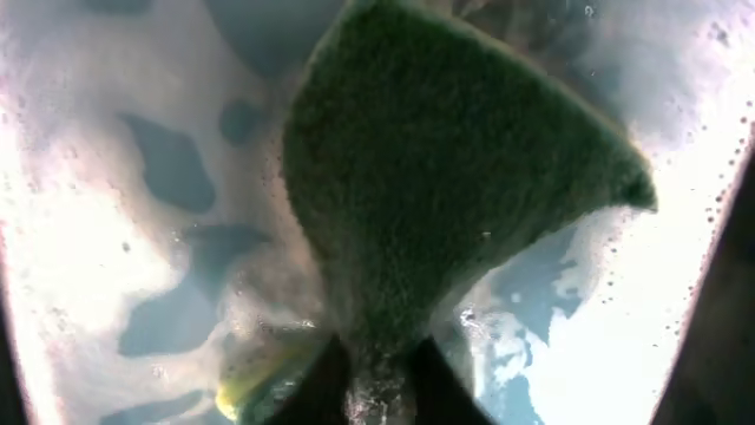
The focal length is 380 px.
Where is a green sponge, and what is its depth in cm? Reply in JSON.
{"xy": [452, 157], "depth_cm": 7.4}
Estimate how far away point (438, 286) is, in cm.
8.0
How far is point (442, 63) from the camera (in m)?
0.070
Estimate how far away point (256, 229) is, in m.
0.092
